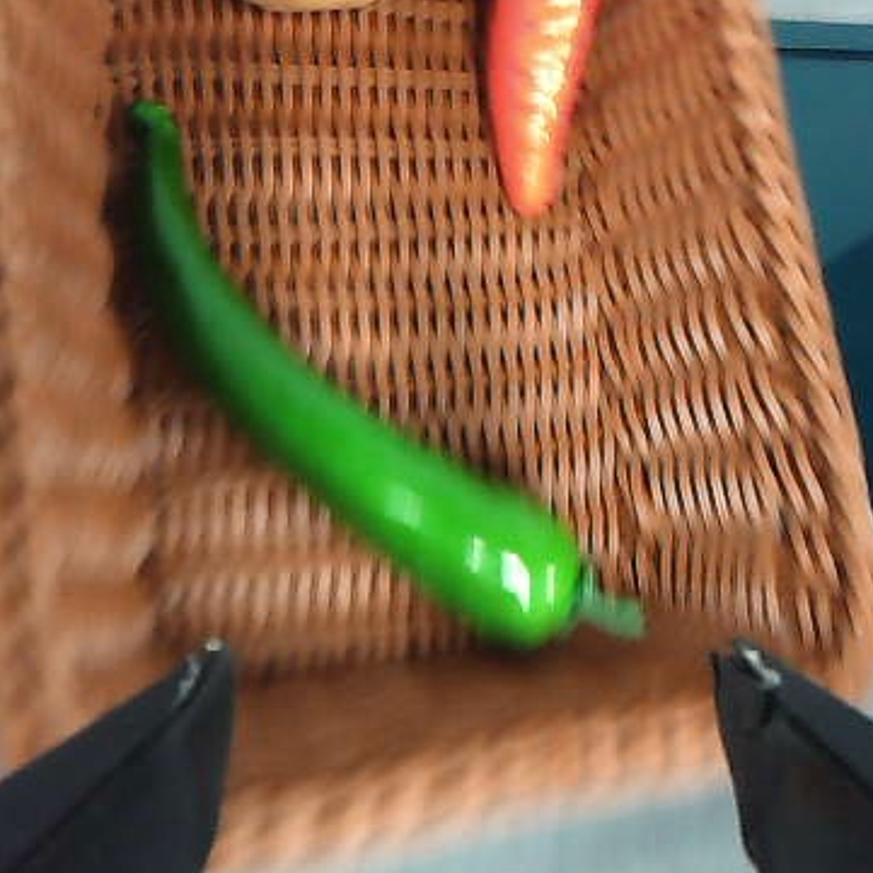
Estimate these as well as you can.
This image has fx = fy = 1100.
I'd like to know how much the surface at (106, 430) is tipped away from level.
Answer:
70°
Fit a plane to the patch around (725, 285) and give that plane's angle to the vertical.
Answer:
26°
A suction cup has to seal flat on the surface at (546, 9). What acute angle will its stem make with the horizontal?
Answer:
66°
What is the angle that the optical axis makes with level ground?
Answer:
69°
